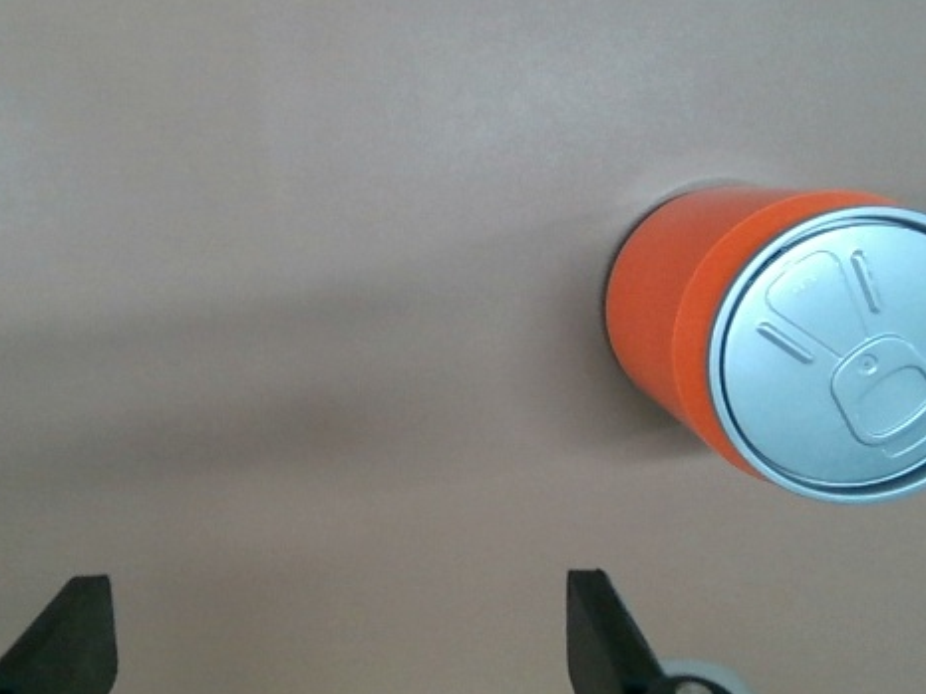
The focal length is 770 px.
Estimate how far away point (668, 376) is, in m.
0.477
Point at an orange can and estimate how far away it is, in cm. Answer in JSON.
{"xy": [827, 335], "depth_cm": 41.9}
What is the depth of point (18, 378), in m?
0.644
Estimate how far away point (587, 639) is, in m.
0.134
